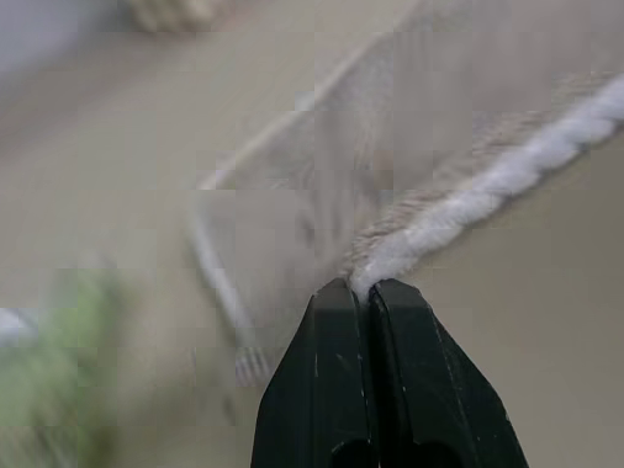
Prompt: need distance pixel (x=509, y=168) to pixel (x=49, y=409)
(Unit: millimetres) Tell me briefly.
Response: About 170 millimeters apart.

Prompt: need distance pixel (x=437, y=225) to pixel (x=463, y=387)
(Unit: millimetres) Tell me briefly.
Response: About 43 millimeters apart.

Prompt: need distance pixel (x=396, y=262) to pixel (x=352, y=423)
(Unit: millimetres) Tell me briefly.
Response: About 41 millimeters apart.

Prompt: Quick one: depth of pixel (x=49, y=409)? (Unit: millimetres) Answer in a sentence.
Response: I'd estimate 171 millimeters.

